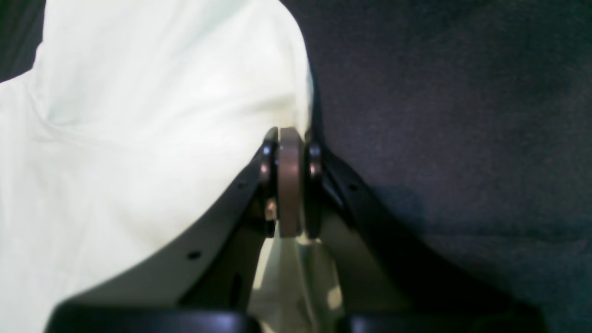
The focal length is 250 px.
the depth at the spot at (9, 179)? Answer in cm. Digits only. 17.5
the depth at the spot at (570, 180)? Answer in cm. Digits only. 10.4
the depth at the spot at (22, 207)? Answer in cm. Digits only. 17.5
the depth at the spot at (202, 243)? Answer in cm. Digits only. 6.1
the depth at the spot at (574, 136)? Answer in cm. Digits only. 10.3
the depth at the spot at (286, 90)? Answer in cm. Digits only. 12.7
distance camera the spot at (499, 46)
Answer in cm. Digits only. 10.9
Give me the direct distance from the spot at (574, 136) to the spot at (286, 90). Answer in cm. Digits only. 12.6
